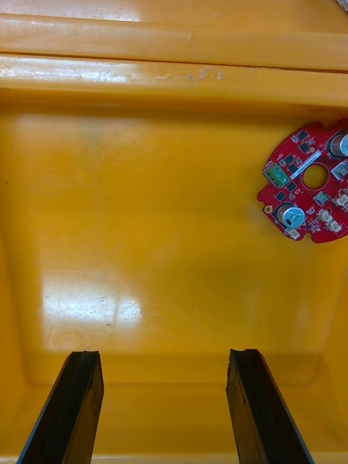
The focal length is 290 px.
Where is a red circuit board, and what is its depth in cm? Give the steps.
Location: (302, 148)
Edges: (302, 127), (302, 238)
Apparent size = 238 - 127 = 111 px
Physical size ≈ 8.3 cm
Depth = focal length · physical size / apparent size = 290 · 8.3 / 111 = 21.7 cm
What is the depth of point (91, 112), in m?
0.200
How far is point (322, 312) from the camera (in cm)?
26.9
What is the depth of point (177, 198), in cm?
22.5
